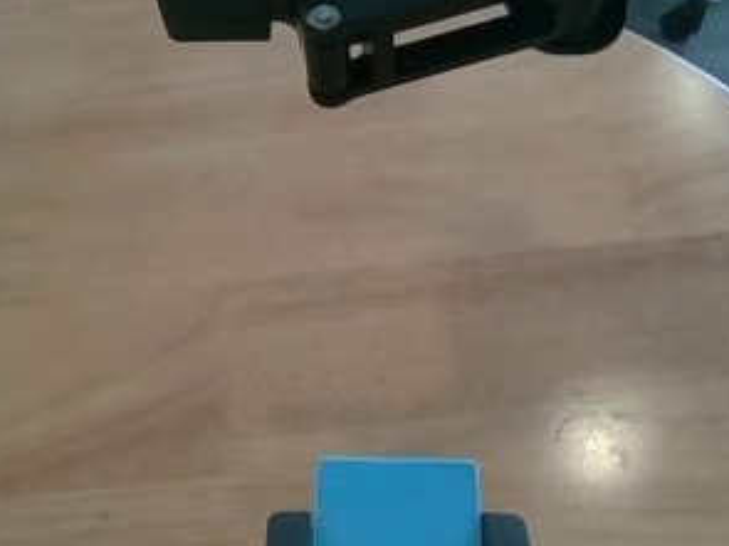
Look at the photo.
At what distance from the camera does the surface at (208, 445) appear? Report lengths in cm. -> 29cm.
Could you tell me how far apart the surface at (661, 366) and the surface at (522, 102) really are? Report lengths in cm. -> 14cm.
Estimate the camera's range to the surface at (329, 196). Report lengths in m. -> 0.36m.
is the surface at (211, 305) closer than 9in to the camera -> Nope.
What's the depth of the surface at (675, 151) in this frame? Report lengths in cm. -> 37cm.
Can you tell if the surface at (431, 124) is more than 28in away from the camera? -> Nope.
